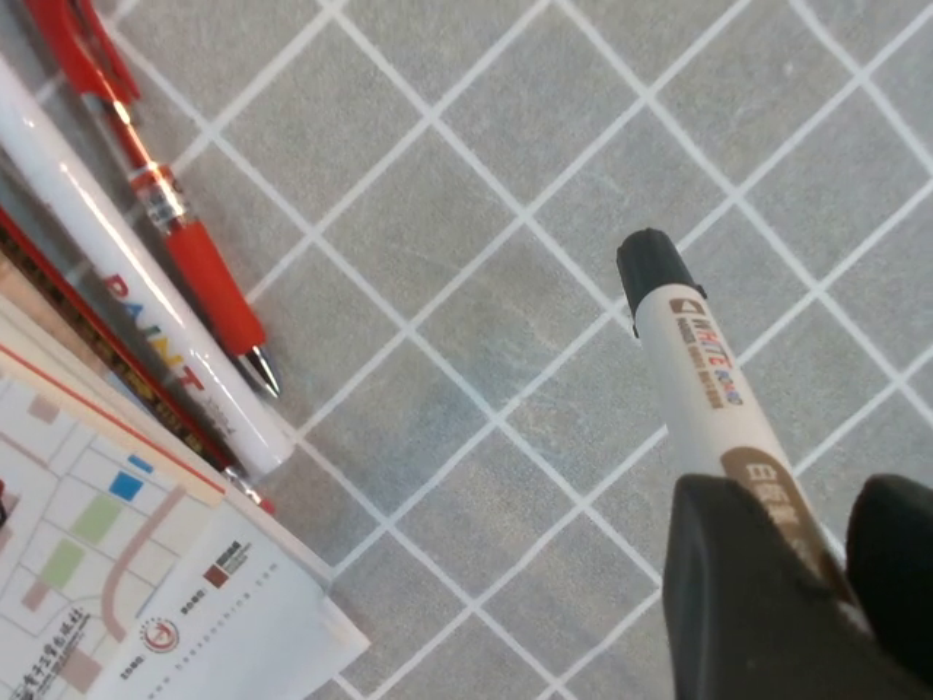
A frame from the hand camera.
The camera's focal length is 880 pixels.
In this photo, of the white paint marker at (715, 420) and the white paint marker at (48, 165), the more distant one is the white paint marker at (48, 165).
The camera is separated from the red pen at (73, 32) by 9.2 inches.
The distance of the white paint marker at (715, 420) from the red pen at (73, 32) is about 7.7 inches.
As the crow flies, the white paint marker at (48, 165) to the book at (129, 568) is 4.2 inches.
